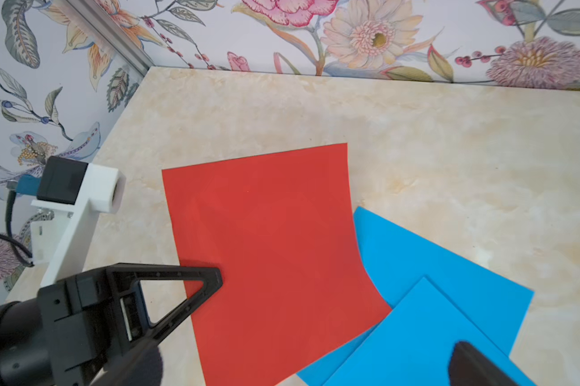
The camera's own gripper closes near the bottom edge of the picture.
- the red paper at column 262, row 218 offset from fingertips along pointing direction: 16.1 cm
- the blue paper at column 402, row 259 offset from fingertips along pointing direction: 20.7 cm
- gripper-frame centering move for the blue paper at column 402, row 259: 10.5 cm to the right; 12.1 cm down
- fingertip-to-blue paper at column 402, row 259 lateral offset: 10.5 cm to the right
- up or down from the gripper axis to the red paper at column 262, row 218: Down
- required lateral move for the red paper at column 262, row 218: Left
